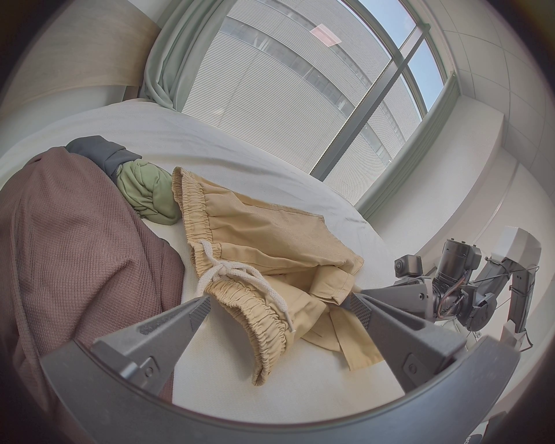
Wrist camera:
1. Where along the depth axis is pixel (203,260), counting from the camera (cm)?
About 13.5 cm.
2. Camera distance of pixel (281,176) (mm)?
It's about 682 mm away.
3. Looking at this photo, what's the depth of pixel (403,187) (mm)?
Estimated at 1597 mm.
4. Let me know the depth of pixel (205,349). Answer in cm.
It's 11.2 cm away.
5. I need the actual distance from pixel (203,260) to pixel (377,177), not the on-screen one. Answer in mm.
Close to 2078 mm.
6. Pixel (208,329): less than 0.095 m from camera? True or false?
False
